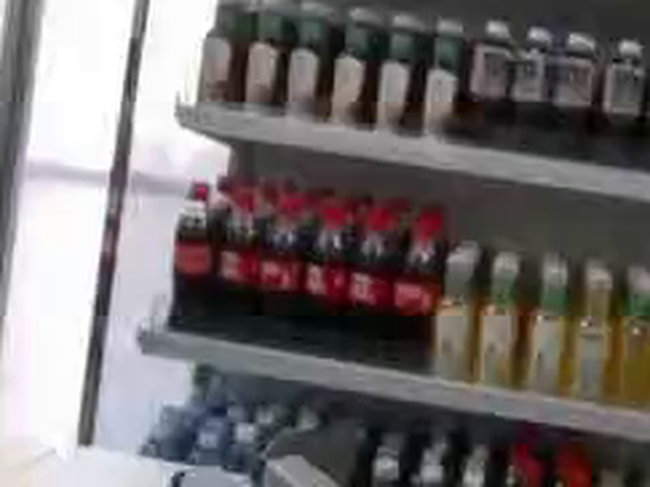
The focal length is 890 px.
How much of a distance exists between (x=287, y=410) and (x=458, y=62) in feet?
2.132

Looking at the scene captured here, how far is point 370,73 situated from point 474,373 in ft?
1.639

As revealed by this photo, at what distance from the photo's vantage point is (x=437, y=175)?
5.293 feet

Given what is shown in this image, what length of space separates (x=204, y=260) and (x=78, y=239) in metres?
0.833

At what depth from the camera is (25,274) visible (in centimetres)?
221.4

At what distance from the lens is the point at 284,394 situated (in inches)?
63.73

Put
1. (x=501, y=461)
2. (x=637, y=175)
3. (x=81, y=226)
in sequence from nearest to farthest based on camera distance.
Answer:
1. (x=637, y=175)
2. (x=501, y=461)
3. (x=81, y=226)

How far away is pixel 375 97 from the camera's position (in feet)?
4.631

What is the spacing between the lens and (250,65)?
143.9cm

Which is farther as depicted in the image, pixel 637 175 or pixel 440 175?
pixel 440 175

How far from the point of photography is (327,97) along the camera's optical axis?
1.434 meters

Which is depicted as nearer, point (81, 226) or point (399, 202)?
point (399, 202)

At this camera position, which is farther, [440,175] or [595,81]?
[440,175]

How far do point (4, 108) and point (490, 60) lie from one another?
127.6 cm

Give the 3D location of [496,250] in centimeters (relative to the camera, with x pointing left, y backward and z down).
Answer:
(-31.6, -160.2, 1.2)

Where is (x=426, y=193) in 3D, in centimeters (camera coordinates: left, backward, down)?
(-19.2, -163.6, -9.3)

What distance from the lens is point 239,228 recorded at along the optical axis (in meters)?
1.427

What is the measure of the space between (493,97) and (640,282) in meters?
0.368

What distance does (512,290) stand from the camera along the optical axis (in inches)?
52.66

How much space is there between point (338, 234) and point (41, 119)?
1078 mm

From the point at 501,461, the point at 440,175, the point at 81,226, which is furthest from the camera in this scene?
the point at 81,226

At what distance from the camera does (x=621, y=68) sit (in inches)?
51.46

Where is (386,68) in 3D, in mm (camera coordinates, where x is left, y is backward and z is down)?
(-99, -1381, -274)
